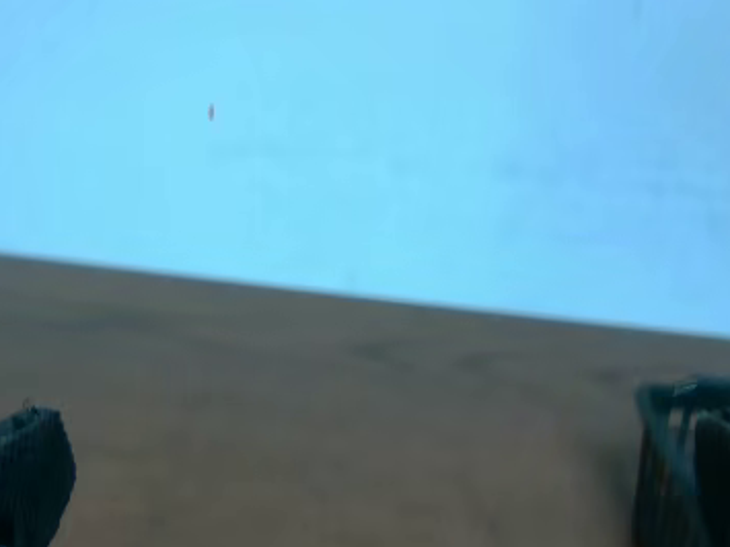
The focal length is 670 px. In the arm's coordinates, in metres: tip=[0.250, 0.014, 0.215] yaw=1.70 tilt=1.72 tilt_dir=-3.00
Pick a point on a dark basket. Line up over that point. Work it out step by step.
Dark basket: at (671, 535)
Spot straight below the gripper: below the image
Offset right in the image ~ 0.171 m
Offset up in the image ~ 0.189 m
Image right, in the arm's axes = (cos(yaw), sin(yaw)) = (cos(1.70), sin(1.70)) = (-0.129, 0.992)
Image up, in the arm's axes = (-sin(yaw), cos(yaw)) = (-0.992, -0.129)
Move = offset right * image right + offset up * image up = 0.171 * (-0.129, 0.992) + 0.189 * (-0.992, -0.129) = (-0.210, 0.145) m
Goal = tip + move = (0.250, 0.014) + (-0.210, 0.145) = (0.040, 0.159) m
Distance to move = sqrt((-0.210)**2 + 0.145**2) = 0.255 m
Lined up before the move (within 0.02 m)? 0.255 >= 0.02, so no
